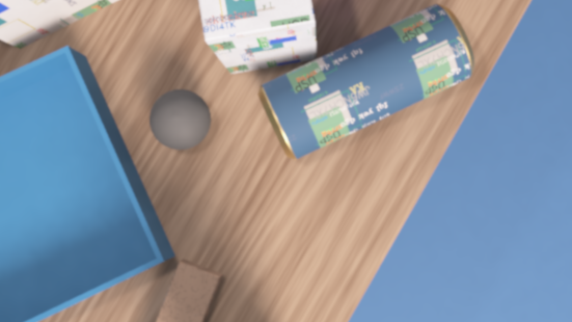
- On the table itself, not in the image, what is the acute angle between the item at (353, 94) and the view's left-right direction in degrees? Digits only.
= 25
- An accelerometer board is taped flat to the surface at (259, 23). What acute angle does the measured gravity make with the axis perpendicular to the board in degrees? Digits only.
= 0
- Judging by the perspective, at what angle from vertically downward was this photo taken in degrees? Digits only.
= 4
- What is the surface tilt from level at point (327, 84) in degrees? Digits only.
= 12
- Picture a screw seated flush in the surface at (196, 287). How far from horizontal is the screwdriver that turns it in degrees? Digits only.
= 90
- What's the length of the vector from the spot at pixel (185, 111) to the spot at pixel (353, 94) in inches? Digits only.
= 4
